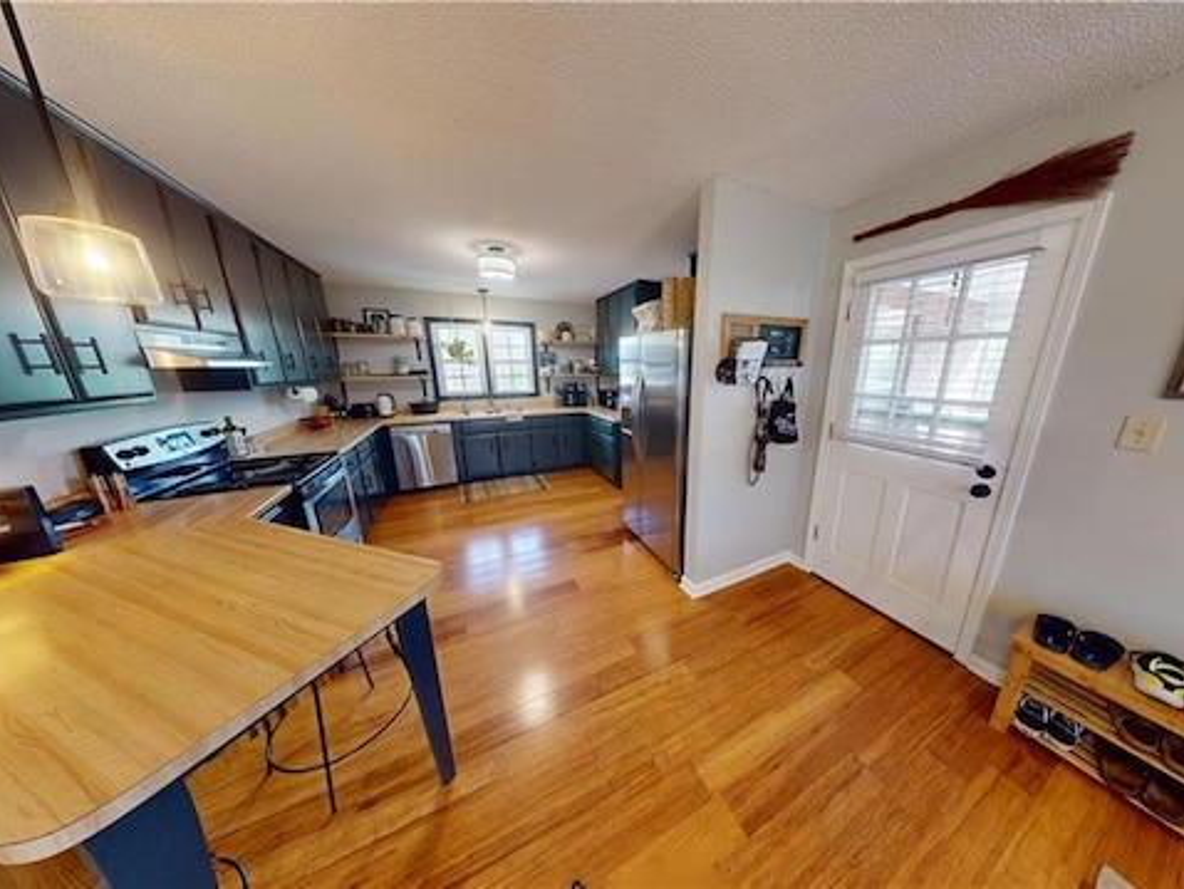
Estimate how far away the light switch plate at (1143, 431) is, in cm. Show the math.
Opposite edges: (1118, 433), (1162, 433)
Actual size ≈ 14.6 cm
Apparent size = 1162 − 1118 = 44 px
Focal length ≈ 400 px
Distance = focal length × actual size ÷ apparent size = 400 × 14.6 ÷ 44 = 132.7 cm
